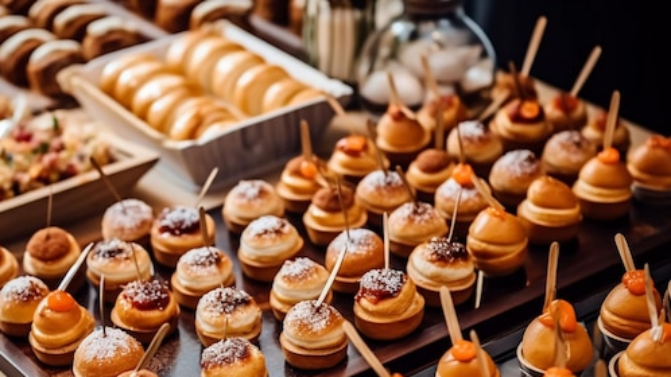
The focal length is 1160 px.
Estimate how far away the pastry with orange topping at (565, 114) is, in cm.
317.4
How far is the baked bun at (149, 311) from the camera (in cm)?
242.4
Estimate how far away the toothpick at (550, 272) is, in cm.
219.1
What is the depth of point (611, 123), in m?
2.69
